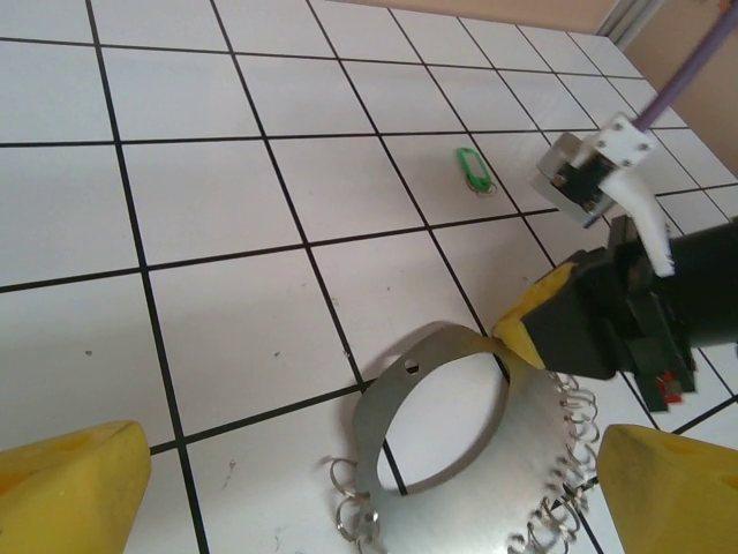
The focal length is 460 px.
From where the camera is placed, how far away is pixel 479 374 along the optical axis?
0.29 m

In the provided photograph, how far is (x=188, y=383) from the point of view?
9.20 inches

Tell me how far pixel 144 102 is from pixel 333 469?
28.0 cm

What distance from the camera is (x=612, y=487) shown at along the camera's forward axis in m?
0.09

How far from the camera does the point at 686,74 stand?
181 millimetres

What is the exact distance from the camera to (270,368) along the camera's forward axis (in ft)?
0.83

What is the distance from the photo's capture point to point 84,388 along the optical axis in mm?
217

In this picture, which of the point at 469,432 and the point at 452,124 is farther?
the point at 452,124

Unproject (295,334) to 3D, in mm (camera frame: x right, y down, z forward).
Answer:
(-42, 32, 268)

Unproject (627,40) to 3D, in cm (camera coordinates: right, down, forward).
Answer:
(41.6, -38.0, 71.9)

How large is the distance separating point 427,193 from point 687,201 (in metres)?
0.34

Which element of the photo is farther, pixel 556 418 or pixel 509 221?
pixel 509 221

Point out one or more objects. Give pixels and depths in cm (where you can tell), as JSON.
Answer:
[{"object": "tiny green key", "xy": [473, 170], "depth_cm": 40.1}, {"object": "keyring", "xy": [381, 403]}]

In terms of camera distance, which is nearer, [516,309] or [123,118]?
[516,309]

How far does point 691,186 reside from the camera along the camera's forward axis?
0.53m

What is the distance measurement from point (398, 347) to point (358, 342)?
0.03m

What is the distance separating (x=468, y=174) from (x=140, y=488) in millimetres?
356

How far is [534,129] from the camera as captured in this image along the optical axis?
477mm
